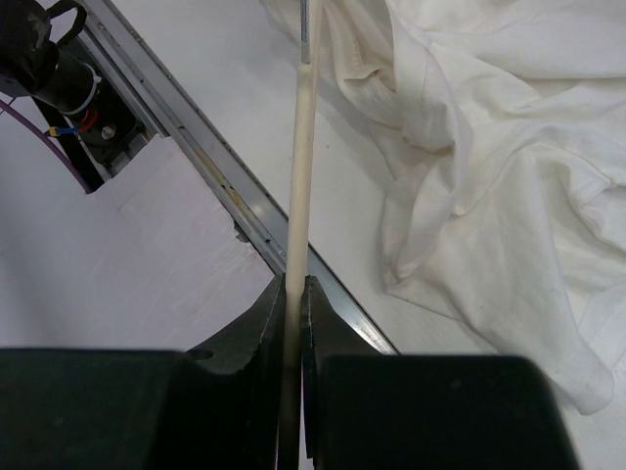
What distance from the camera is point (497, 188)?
0.285 m

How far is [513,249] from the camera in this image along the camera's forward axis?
281 mm

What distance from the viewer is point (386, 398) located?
0.102ft

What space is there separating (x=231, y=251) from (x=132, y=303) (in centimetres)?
12.6

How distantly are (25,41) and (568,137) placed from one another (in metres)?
0.474

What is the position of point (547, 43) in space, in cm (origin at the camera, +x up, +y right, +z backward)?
(14.3, 16.9, -27.4)

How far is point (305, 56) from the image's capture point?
147 mm

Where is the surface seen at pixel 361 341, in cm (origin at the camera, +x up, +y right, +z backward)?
(-2.2, 1.1, -8.5)

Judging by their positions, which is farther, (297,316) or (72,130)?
(72,130)

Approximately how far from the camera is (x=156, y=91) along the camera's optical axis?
44.8 cm

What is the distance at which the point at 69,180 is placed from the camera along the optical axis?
18.15 inches

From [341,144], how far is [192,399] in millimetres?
324

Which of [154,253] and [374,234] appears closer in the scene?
[374,234]

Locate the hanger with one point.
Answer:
(299, 166)

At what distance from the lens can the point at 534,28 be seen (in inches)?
10.99

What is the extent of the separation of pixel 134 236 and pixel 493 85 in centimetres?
36.9

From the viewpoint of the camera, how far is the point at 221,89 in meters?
0.406

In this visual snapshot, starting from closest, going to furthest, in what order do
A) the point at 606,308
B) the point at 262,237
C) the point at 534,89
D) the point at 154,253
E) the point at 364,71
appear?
1. the point at 606,308
2. the point at 534,89
3. the point at 364,71
4. the point at 262,237
5. the point at 154,253
